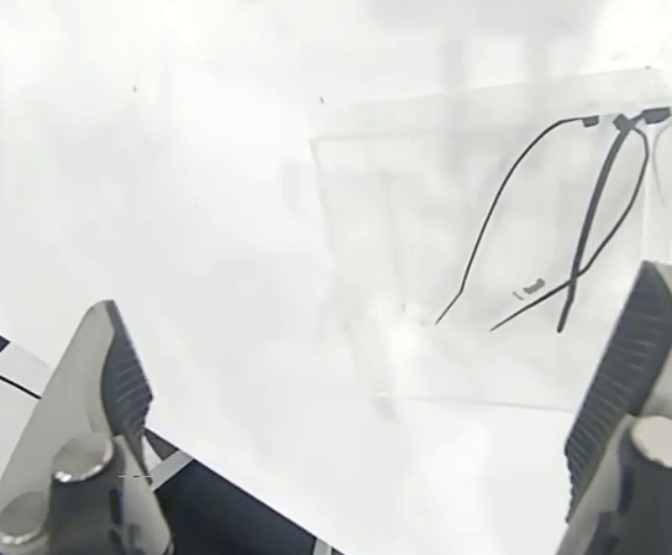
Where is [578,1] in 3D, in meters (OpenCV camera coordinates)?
(0.067, -0.076, 0.148)

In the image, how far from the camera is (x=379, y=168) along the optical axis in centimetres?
19.5

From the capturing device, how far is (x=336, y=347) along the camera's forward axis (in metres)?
0.24

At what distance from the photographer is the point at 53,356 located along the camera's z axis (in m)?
0.32

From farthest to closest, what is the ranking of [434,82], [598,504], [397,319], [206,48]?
1. [397,319]
2. [206,48]
3. [434,82]
4. [598,504]

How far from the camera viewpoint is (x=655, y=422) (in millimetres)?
74

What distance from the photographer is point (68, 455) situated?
8.4 cm

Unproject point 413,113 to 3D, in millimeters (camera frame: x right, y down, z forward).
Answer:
(26, -54, 180)

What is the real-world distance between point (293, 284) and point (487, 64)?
116mm

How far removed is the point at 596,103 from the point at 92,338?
0.15 metres

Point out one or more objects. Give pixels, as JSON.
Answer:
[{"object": "clear flat plate", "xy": [388, 186]}]

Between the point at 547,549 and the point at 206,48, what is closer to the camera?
the point at 206,48

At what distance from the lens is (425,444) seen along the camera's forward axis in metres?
0.25

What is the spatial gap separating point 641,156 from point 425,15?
77 mm

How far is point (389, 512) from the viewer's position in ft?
0.93

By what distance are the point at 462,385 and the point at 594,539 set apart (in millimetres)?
157

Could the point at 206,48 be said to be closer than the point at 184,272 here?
Yes

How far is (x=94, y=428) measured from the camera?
9.2cm
